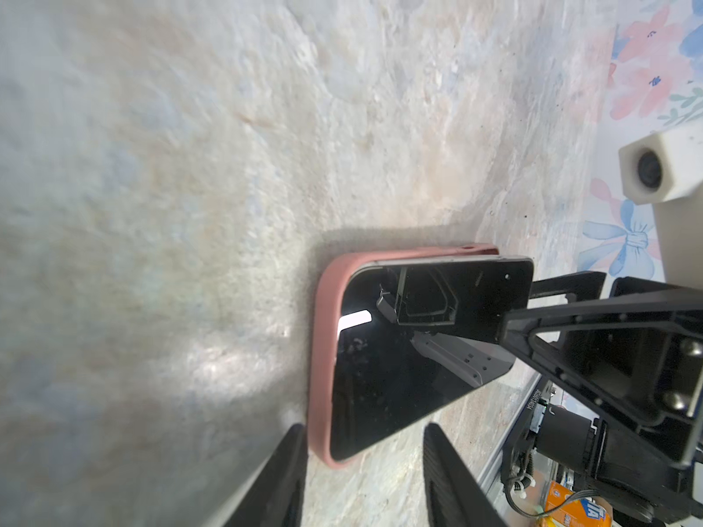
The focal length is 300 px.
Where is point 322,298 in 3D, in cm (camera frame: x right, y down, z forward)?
(-1.0, 1.1, 10.0)

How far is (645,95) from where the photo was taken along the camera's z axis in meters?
0.475

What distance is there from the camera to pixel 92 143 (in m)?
0.057

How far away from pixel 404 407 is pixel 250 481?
0.071 meters

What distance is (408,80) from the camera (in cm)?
12.2

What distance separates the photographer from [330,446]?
0.107 meters

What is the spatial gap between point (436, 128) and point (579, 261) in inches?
23.48

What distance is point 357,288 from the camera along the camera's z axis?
0.332 ft

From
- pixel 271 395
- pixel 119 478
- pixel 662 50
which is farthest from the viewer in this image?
pixel 662 50

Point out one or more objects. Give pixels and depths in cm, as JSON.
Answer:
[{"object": "dusty-pink phone case", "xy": [322, 347], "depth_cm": 10.3}]

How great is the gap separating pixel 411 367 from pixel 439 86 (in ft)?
0.405

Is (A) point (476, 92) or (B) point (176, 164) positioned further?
(A) point (476, 92)

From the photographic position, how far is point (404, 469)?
0.168 metres

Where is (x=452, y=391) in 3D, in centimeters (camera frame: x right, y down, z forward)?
(5.6, 6.6, 15.9)

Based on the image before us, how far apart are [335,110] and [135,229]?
66 mm

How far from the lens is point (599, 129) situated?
20.01 inches

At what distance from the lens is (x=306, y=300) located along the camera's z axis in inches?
3.99

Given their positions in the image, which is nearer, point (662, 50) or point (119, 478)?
point (119, 478)
